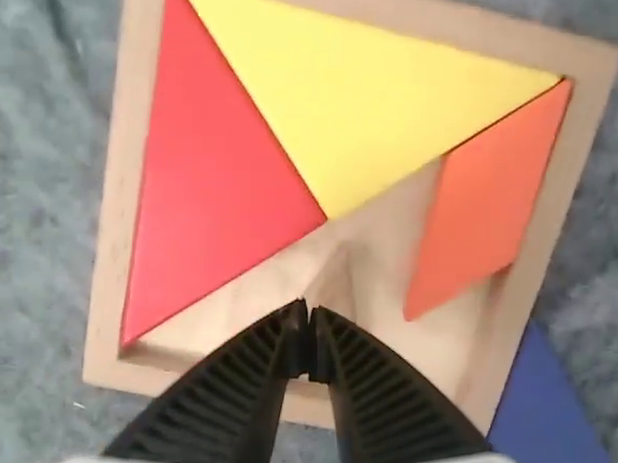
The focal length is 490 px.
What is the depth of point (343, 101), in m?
0.123
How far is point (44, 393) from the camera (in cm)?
15.3
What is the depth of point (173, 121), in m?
0.124
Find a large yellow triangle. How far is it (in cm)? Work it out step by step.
Position in the image: (363, 102)
Edge pixels: (322, 208), (370, 26)
Size in the image = √((370 − 322)² + (208 − 26)²) = 188 px
True size ≈ 4.7 cm
Distance from the camera = focal length × true size ÷ size in the image = 490 × 4.7 ÷ 188 = 12.2 cm
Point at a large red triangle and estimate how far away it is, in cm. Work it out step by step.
Position in the image: (224, 196)
Edge pixels: (143, 162), (304, 183)
Size in the image = √((304 − 143)² + (183 − 162)²) = 162 px
True size ≈ 4.2 cm
Distance from the camera = focal length × true size ÷ size in the image = 490 × 4.2 ÷ 162 = 12.7 cm
